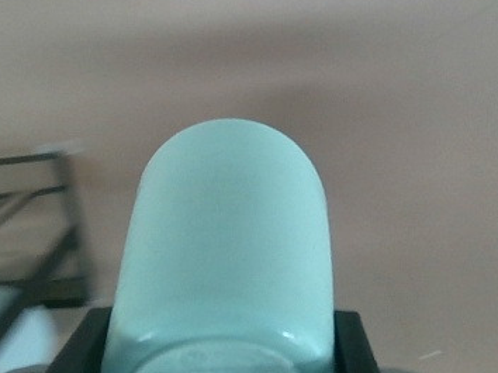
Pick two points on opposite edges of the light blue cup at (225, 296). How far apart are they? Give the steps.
Physical span ≈ 5.6 cm
Opposite edges: (116, 296), (332, 296)
Apparent span = 332 - 116 = 216 px
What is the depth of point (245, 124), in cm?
19.0
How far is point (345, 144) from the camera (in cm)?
41.5
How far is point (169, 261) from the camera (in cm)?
13.6
